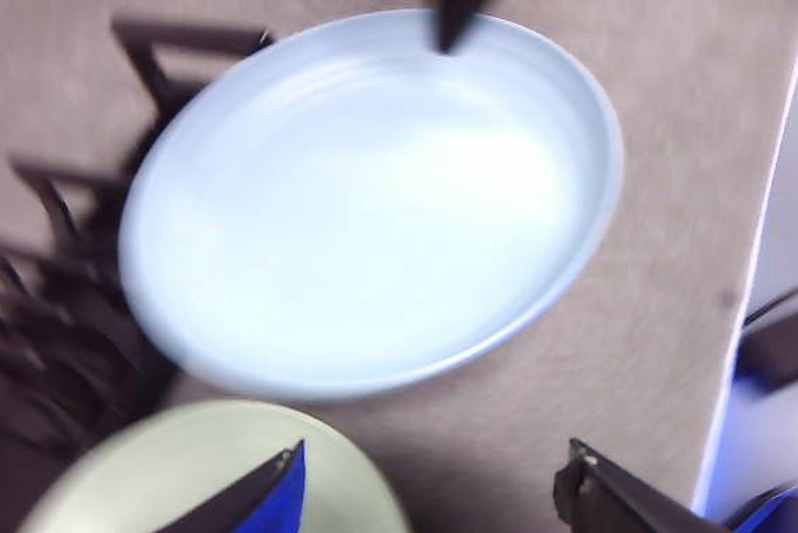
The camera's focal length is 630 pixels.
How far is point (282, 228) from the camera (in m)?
0.303
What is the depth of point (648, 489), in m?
0.107
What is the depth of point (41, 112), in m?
0.504
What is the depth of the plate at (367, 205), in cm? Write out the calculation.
Physical size ≈ 24.5 cm
Edge pixels: (125, 284), (614, 121)
Size in the image = √((614 − 125)² + (284 − 121)²) = 515 px
Depth = focal length × physical size ÷ size in the image = 630 × 24.5 ÷ 515 = 30.0 cm
